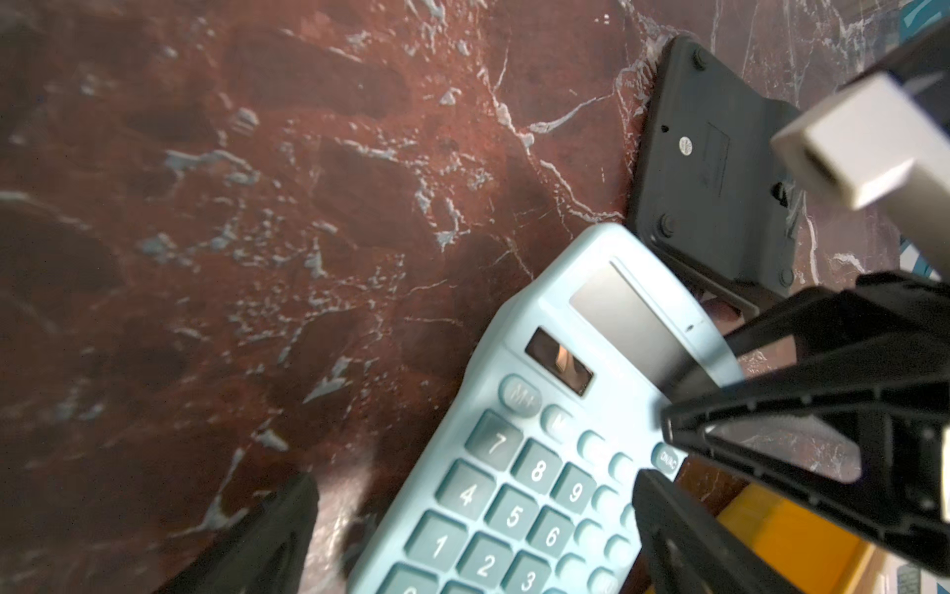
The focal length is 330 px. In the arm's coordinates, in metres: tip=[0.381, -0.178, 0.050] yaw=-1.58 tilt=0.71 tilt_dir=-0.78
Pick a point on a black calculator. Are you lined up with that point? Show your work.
Black calculator: pixel (710, 155)
Going straight down, the gripper lands at: (456, 467)
Gap right in the image ≈ 0.154 m
Gap up in the image ≈ 0.123 m
Image right, in the arm's axes = (cos(yaw), sin(yaw)) = (cos(-1.58), sin(-1.58)) = (-0.009, -1.000)
Image up, in the arm's axes = (-sin(yaw), cos(yaw)) = (1.000, -0.009)
Move = gap right × image right + gap up × image up = 0.154 × (-0.009, -1.000) + 0.123 × (1.000, -0.009) = (0.122, -0.155) m
New position = tip + move = (0.381, -0.178) + (0.122, -0.155) = (0.503, -0.333) m
Distance to move = √(0.122² + (-0.155)²) = 0.197 m
Lined up (within 0.02 m)? 0.197 ≥ 0.02, so no
